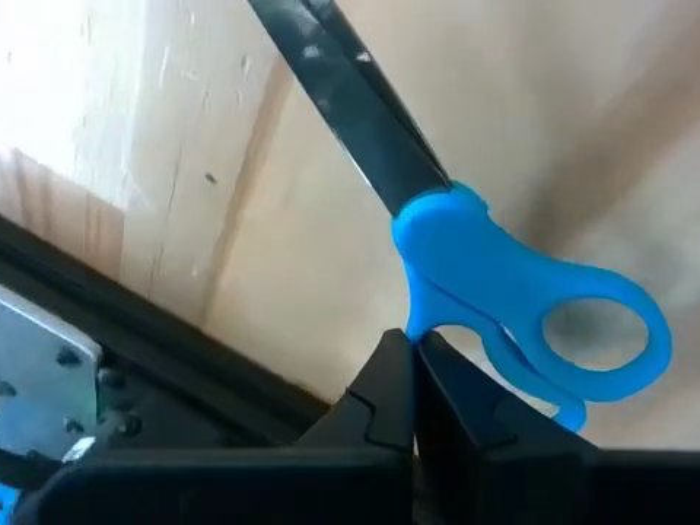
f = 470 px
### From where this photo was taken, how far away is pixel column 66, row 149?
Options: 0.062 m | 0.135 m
0.135 m

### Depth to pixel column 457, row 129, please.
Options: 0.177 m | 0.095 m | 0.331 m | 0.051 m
0.095 m

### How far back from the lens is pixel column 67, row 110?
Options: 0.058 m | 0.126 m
0.126 m

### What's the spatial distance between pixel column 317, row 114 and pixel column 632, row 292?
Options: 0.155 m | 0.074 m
0.074 m

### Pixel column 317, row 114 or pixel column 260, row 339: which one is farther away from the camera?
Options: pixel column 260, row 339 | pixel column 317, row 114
pixel column 260, row 339

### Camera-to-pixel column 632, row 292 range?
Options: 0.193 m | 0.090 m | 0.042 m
0.090 m

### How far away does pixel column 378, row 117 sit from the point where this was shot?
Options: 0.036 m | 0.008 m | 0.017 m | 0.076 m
0.076 m

